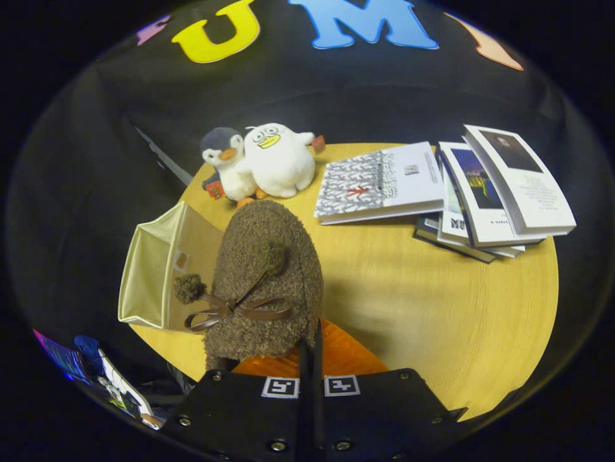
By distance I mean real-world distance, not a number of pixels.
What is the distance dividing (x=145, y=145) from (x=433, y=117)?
1.230 metres

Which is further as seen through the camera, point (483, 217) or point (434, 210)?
point (434, 210)

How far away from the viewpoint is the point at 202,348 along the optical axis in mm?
347

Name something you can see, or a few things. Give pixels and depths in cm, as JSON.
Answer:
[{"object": "patterned book", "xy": [382, 183], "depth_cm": 35.8}, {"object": "round wooden table", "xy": [440, 307], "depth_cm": 28.5}, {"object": "beige fabric storage box", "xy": [148, 276], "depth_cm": 38.2}, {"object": "white duck", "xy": [267, 161], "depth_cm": 41.7}, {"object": "brown fuzzy shoe", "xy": [267, 276], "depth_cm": 12.1}]

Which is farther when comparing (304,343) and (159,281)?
(159,281)

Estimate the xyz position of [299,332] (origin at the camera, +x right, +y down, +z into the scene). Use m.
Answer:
(-0.005, 0.064, 0.104)

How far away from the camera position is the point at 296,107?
56.5cm

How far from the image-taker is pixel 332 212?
0.389 m

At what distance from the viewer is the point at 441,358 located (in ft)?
0.763

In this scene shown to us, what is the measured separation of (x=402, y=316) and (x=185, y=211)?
0.442m

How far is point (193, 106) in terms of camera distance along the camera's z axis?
584 millimetres

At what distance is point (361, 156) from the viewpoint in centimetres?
42.9

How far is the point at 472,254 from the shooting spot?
0.302 metres

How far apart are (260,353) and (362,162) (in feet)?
1.418

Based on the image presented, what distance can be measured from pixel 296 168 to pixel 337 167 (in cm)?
9.5

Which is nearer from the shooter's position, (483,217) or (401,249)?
(483,217)

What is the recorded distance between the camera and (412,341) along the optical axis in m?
0.269

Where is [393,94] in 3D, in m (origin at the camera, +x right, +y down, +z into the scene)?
(0.237, -0.446, 0.436)
